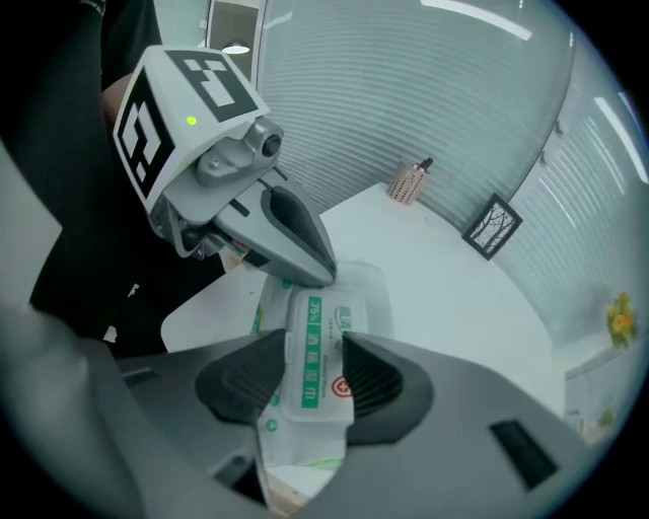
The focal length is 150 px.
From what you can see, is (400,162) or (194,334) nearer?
(194,334)

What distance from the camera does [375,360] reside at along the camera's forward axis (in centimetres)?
7.0

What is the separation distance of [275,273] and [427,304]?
8.41 inches

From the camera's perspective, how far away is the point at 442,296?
0.672ft

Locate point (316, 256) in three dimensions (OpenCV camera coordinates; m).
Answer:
(-0.003, -0.001, 0.120)

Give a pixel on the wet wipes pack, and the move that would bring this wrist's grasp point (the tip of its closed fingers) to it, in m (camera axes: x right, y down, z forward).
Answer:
[322, 312], offset (0.009, -0.006, 0.020)

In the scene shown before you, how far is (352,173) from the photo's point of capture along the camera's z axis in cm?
49.8

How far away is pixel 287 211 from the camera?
13.1 cm

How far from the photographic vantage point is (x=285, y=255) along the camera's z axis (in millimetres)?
98

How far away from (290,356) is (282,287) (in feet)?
0.189

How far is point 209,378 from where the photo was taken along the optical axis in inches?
1.74

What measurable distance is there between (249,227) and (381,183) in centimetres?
45.5

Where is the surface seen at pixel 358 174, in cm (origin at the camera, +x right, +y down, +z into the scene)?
(13.2, -29.0, 48.7)

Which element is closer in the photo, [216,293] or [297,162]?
[216,293]

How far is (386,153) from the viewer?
1.273 ft

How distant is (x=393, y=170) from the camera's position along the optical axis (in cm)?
40.3

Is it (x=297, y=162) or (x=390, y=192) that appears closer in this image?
(x=390, y=192)

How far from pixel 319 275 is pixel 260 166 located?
92 mm
